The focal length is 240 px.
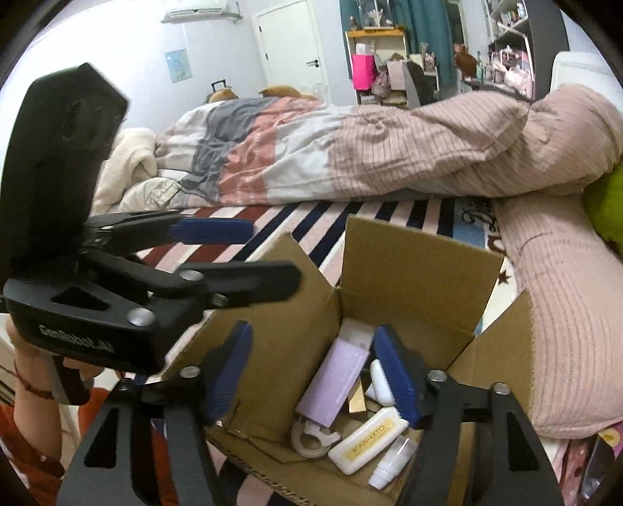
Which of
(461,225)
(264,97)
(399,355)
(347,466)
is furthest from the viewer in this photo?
(264,97)

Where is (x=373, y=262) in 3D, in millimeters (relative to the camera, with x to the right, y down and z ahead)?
(50, -2, 188)

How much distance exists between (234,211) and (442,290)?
0.52m

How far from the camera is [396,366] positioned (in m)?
0.09

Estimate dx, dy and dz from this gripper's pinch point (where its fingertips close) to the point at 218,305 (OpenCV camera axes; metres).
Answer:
(-0.035, -0.022, -0.046)

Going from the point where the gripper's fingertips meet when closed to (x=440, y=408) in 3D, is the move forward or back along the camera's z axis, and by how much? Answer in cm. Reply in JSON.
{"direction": "back", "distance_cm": 7.3}

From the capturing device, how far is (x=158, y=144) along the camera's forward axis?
68.4 cm

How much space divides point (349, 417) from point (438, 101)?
2.40 m

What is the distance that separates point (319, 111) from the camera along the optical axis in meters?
0.57

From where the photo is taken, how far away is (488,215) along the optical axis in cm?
40.6

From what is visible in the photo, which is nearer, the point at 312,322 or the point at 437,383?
the point at 437,383

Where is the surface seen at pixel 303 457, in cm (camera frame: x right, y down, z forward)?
(-0.8, 19.0, 18.2)

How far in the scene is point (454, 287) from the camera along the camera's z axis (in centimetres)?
15.7

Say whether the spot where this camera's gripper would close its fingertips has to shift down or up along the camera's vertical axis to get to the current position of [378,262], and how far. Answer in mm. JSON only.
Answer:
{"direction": "up", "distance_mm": 39}

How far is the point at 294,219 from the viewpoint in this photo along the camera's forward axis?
19.88 inches

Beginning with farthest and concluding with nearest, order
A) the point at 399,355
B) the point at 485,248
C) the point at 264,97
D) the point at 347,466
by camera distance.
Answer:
the point at 264,97 > the point at 485,248 > the point at 347,466 > the point at 399,355

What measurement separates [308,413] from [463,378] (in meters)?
0.14

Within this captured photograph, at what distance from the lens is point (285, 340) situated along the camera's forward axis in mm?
177

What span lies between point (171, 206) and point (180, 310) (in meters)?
0.72

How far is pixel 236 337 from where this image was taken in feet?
0.32

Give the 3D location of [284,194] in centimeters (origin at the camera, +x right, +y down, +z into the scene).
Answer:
(-6.1, -16.2, 52.4)

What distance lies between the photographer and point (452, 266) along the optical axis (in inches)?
6.04

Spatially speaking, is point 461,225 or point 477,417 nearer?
point 477,417

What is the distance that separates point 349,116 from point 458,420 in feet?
2.14

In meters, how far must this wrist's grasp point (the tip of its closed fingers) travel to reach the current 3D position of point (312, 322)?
0.07

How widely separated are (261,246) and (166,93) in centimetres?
244.8

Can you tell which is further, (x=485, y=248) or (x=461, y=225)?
(x=461, y=225)
